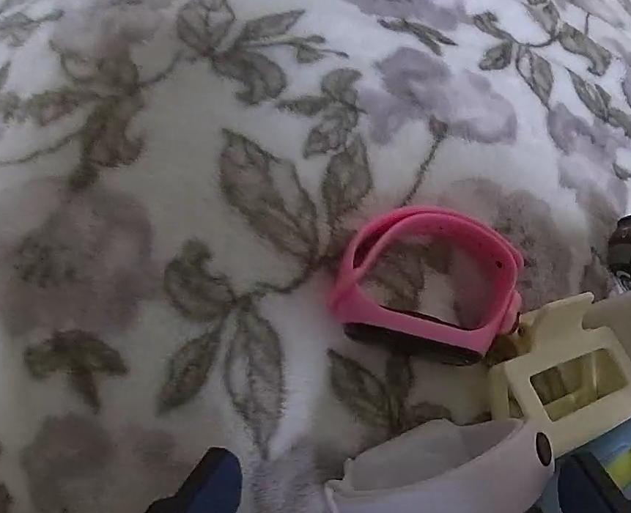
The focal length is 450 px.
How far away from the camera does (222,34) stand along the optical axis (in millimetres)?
175

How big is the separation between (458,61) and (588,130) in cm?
7.5

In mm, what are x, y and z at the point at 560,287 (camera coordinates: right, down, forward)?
(96, 10, 160)

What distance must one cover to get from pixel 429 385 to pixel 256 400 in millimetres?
56

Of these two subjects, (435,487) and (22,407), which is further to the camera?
(22,407)

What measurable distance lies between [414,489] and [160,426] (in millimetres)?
77

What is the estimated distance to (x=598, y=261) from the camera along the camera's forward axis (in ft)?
0.55

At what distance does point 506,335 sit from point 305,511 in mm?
86

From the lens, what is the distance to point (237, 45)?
0.17 m

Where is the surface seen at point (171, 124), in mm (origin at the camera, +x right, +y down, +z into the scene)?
(-54, -50, 157)

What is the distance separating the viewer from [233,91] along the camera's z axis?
0.17 m

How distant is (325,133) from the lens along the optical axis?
16.5cm

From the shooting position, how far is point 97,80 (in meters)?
0.16

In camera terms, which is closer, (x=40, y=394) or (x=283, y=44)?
(x=40, y=394)

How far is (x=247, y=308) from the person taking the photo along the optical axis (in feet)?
0.46

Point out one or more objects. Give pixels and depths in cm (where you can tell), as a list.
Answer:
- flowered blanket (133, 179): 14.8 cm
- grey band (441, 490)
- pink band (426, 289)

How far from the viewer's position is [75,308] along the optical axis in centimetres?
13.0
